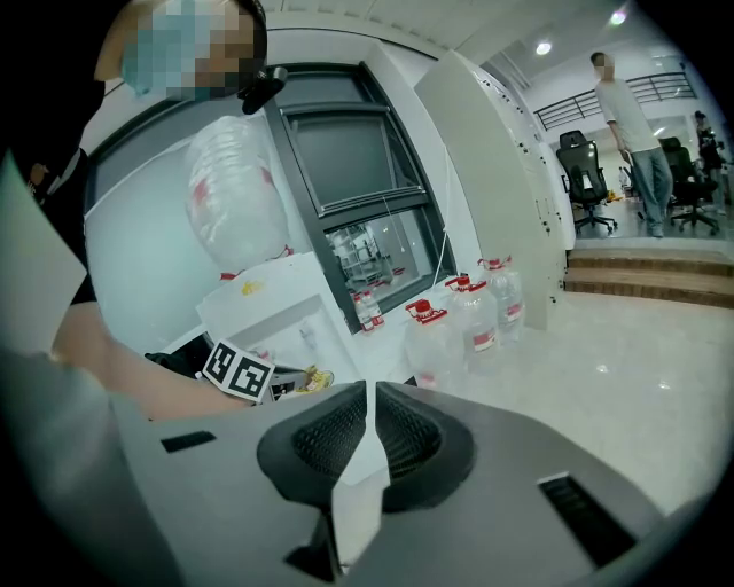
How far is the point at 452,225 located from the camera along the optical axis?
1219 millimetres

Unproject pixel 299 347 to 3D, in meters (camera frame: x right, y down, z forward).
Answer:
(-0.183, 0.145, 0.426)

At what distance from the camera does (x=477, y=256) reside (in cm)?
114.3

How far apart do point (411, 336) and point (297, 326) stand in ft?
1.610

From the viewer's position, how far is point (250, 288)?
0.334m

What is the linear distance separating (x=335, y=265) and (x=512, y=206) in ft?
3.633

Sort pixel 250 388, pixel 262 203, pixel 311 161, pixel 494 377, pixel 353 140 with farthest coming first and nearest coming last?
pixel 353 140, pixel 311 161, pixel 494 377, pixel 262 203, pixel 250 388

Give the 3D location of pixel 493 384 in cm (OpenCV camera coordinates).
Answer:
(65.7, 48.6, 73.5)

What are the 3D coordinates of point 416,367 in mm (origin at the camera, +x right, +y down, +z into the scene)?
(208, 327, 709)

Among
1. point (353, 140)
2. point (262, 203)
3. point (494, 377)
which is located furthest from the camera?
point (353, 140)

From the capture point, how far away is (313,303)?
1.358ft

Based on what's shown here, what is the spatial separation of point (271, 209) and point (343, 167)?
97.7 centimetres

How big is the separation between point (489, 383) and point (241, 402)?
1.053 meters

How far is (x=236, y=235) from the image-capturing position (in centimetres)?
32.9

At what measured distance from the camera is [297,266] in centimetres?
37.7

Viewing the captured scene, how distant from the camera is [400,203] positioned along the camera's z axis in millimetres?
1164

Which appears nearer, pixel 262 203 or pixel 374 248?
pixel 262 203

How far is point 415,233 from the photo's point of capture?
5.043ft

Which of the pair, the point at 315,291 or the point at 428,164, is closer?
the point at 315,291

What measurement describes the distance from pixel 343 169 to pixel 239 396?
1.364 metres

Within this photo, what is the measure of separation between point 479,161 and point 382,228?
2.915 ft

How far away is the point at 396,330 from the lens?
0.941 meters

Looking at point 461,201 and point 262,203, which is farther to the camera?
point 461,201
